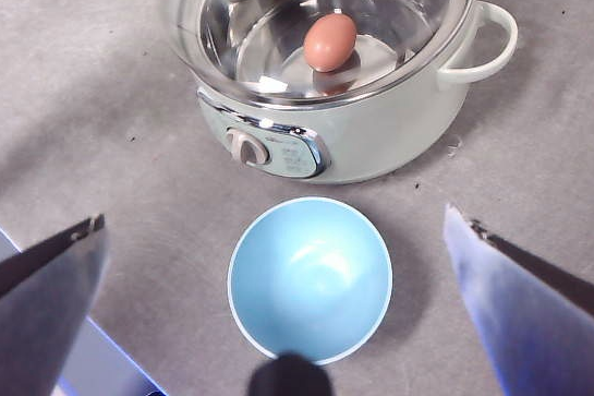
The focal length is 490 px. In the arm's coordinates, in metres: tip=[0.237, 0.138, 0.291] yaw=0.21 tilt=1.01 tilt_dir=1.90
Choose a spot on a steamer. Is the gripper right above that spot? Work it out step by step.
Steamer: pixel (395, 119)
Where the gripper would land: (348, 394)
Error right in the picture ≈ 0.052 m
Error up in the picture ≈ 0.160 m
Picture right, in the arm's axes = (cos(yaw), sin(yaw)) = (cos(0.21), sin(0.21)) = (0.978, 0.208)
Picture up, in the arm's axes = (-sin(yaw), cos(yaw)) = (-0.208, 0.978)
Move = error right · picture right + error up · picture up = 0.052 · (0.978, 0.208) + 0.160 · (-0.208, 0.978) = (0.018, 0.167) m
New position = tip + move = (0.237, 0.138) + (0.018, 0.167) = (0.255, 0.305) m
Distance to move = √(0.018² + 0.167²) = 0.168 m
Lined up (within 0.02 m)? 0.168 ≥ 0.02, so no
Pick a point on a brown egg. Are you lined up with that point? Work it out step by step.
Brown egg: pixel (329, 42)
Where the gripper would land: (348, 394)
Error right in the picture ≈ 0.009 m, ignoring height (the point only appears left of the landing spot because of the viewpoint)
Error up in the picture ≈ 0.258 m
Picture right, in the arm's axes = (cos(yaw), sin(yaw)) = (cos(0.21), sin(0.21)) = (0.978, 0.208)
Picture up, in the arm's axes = (-sin(yaw), cos(yaw)) = (-0.208, 0.978)
Move = error right · picture right + error up · picture up = 0.009 · (0.978, 0.208) + 0.258 · (-0.208, 0.978) = (-0.045, 0.254) m
New position = tip + move = (0.237, 0.138) + (-0.045, 0.254) = (0.192, 0.392) m
Distance to move = √((-0.045)² + 0.254²) = 0.258 m
Lined up (within 0.02 m)? 0.258 ≥ 0.02, so no
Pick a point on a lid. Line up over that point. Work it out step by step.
Lid: pixel (210, 4)
Where the gripper would land: (348, 394)
Error right in the picture ≈ -0.094 m
Error up in the picture ≈ 0.295 m
Picture right, in the arm's axes = (cos(yaw), sin(yaw)) = (cos(0.21), sin(0.21)) = (0.978, 0.208)
Picture up, in the arm's axes = (-sin(yaw), cos(yaw)) = (-0.208, 0.978)
Move = error right · picture right + error up · picture up = -0.094 · (0.978, 0.208) + 0.295 · (-0.208, 0.978) = (-0.153, 0.269) m
New position = tip + move = (0.237, 0.138) + (-0.153, 0.269) = (0.084, 0.407) m
Distance to move = √((-0.153)² + 0.269²) = 0.309 m
Lined up before moving (within 0.02 m)? 0.309 ≥ 0.02, so no
